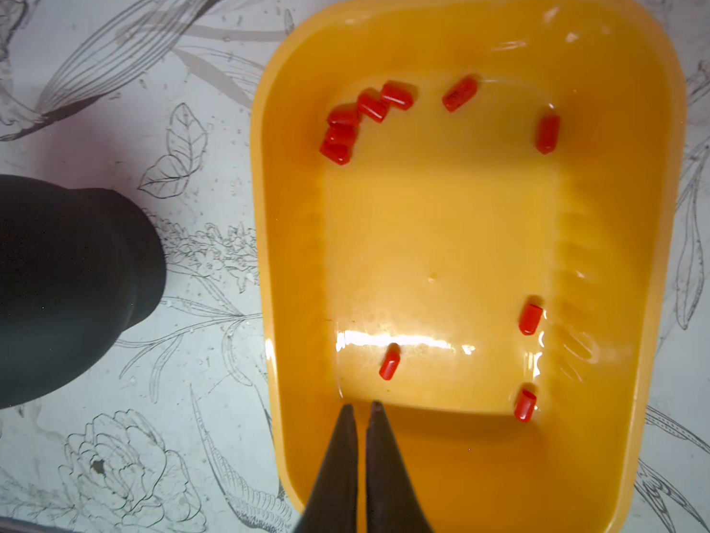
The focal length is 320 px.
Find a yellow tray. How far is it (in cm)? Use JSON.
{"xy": [266, 256], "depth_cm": 14.7}
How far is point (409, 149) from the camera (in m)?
0.191
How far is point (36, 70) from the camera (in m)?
0.224
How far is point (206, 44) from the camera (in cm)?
20.3
